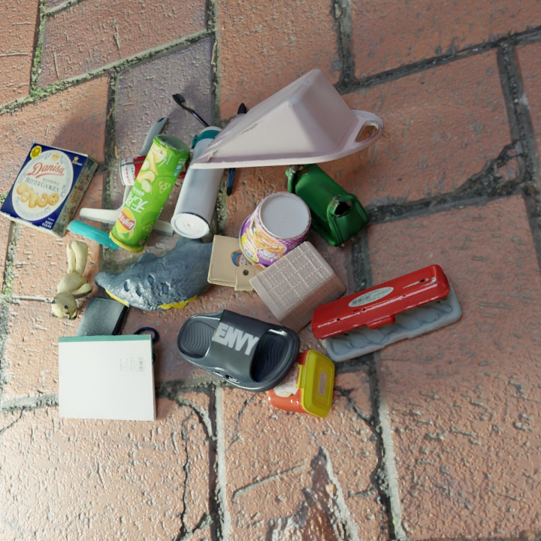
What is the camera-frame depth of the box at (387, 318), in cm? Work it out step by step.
Edges: (317, 338), (452, 289)
True span parallel to the image plane ~ 21.0 cm
Span in pixels = sqrt((452 - 317)**2 + (338 - 289)**2) = 144 px
Focal length ~ 690 px
Distance = focal length * true span / span in pixels = 690 * 21.0 / 144 = 100.6 cm
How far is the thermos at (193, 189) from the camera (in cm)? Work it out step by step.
Edges: (219, 127), (186, 238)
True span parallel to the image plane ~ 20.6 cm
Span in pixels = sqrt((219 - 186)**2 + (238 - 127)**2) = 116 px
Distance = focal length * true span / span in pixels = 690 * 20.6 / 116 = 122.5 cm
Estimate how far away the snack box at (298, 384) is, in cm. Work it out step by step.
Edges: (266, 391), (333, 391)
True span parallel to the image plane ~ 9.9 cm
Span in pixels = 333 - 266 = 67 px
Distance = focal length * true span / span in pixels = 690 * 9.9 / 67 = 102.0 cm
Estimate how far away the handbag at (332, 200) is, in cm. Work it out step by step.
Edges: (288, 167), (356, 234)
True span parallel to the image plane ~ 15.0 cm
Span in pixels = sqrt((356 - 288)**2 + (234 - 167)**2) = 95 px
Distance = focal length * true span / span in pixels = 690 * 15.0 / 95 = 108.9 cm
